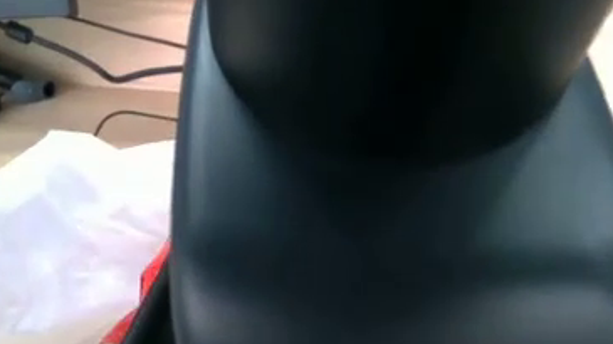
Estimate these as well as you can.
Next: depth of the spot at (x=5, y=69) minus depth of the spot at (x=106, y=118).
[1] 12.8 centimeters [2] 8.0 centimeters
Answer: [2]
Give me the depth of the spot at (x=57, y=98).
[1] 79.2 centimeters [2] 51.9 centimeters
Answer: [2]
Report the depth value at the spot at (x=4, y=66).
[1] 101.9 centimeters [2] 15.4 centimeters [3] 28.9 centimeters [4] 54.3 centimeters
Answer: [4]
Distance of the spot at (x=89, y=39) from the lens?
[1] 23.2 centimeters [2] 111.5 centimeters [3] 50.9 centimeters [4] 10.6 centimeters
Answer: [3]
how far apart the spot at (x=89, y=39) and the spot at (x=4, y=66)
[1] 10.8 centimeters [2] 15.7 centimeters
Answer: [1]
